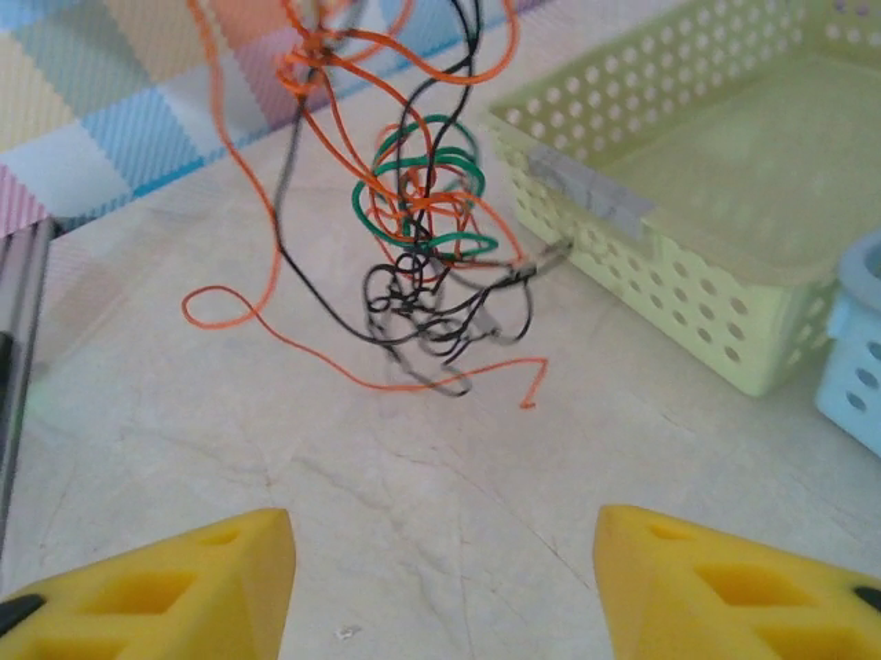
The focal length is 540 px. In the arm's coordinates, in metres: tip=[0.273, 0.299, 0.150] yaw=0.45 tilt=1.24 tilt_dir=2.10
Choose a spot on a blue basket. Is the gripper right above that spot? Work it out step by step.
Blue basket: at (848, 398)
Going straight down, the gripper lands: below the image
Offset right in the image ≈ 0.134 m
Offset up in the image ≈ 0.085 m
Image right, in the arm's axes = (cos(yaw), sin(yaw)) = (cos(0.45), sin(0.45)) = (0.900, 0.435)
Image up, in the arm's axes = (-sin(yaw), cos(yaw)) = (-0.435, 0.900)
Move = offset right × image right + offset up × image up = 0.134 × (0.900, 0.435) + 0.085 × (-0.435, 0.900) = (0.084, 0.135) m
New position = tip + move = (0.273, 0.299) + (0.084, 0.135) = (0.357, 0.434) m
Length of the move = √(0.084² + 0.135²) = 0.159 m
Lined up (within 0.02 m)? 0.159 ≥ 0.02, so no
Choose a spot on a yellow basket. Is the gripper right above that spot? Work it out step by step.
Yellow basket: at (702, 151)
Going straight down, the gripper lands: below the image
Offset right in the image ≈ 0.152 m
Offset up in the image ≈ 0.297 m
Image right, in the arm's axes = (cos(yaw), sin(yaw)) = (cos(0.45), sin(0.45)) = (0.900, 0.435)
Image up, in the arm's axes = (-sin(yaw), cos(yaw)) = (-0.435, 0.900)
Move = offset right × image right + offset up × image up = 0.152 × (0.900, 0.435) + 0.297 × (-0.435, 0.900) = (0.008, 0.333) m
New position = tip + move = (0.273, 0.299) + (0.008, 0.333) = (0.281, 0.632) m
Length of the move = √(0.008² + 0.333²) = 0.333 m
Lined up (within 0.02 m)? 0.333 ≥ 0.02, so no
